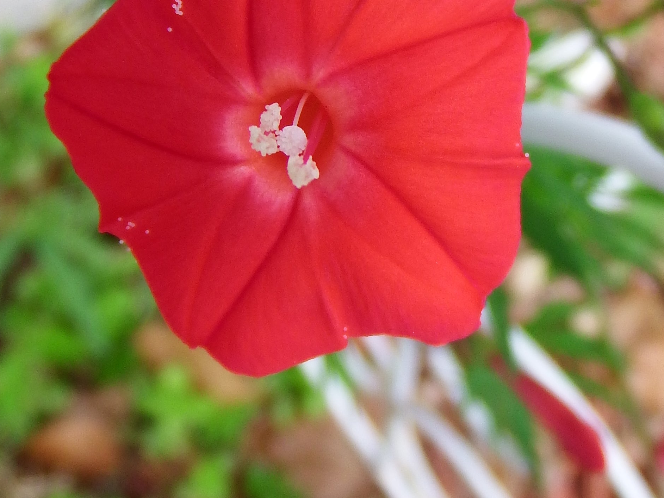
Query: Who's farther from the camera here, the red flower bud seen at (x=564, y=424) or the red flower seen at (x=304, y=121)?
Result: The red flower bud
